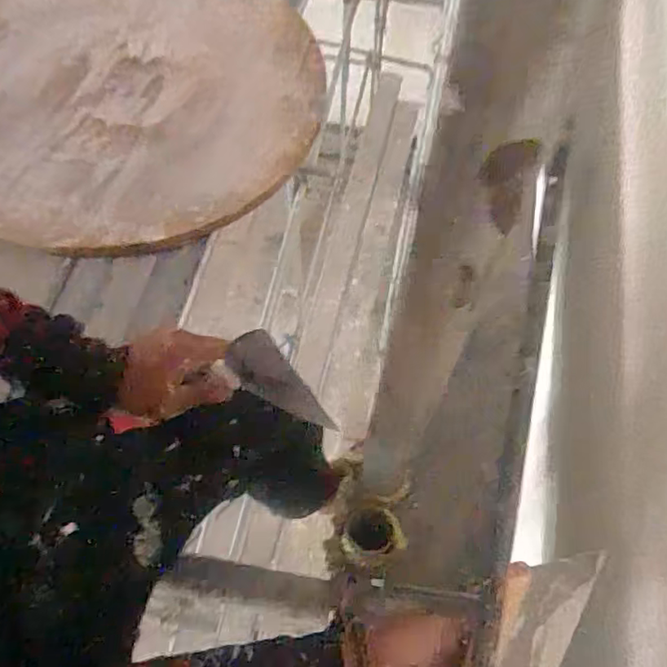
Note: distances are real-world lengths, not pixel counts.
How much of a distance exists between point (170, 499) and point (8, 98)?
704 millimetres

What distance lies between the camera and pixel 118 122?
2.940 ft

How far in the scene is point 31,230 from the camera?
81.5 centimetres

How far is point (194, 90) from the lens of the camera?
0.945m

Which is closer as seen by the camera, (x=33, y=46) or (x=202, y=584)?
(x=202, y=584)

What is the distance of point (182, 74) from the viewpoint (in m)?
0.955

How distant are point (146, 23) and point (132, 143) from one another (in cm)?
25.6

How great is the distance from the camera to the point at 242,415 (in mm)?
584

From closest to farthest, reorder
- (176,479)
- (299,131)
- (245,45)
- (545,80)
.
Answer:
(545,80) < (176,479) < (299,131) < (245,45)

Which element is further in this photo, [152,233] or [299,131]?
[299,131]

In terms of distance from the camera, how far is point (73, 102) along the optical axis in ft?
3.004

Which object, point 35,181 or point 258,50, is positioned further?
point 258,50

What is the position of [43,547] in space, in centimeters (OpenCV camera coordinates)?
(-24.1, 17.9, 48.0)

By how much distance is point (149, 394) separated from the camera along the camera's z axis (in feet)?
1.806

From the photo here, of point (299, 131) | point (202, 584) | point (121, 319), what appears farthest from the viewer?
point (299, 131)

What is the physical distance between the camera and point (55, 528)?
1.616 feet

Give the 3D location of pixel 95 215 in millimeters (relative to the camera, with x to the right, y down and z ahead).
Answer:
(-315, -152, 813)

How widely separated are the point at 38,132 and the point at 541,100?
33.92 inches

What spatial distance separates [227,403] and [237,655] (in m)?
0.236

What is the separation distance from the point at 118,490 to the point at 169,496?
46 millimetres

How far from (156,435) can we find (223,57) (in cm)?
66.6

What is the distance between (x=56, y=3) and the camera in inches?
40.06

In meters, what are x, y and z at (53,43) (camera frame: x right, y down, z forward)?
(-0.430, -0.440, 0.975)
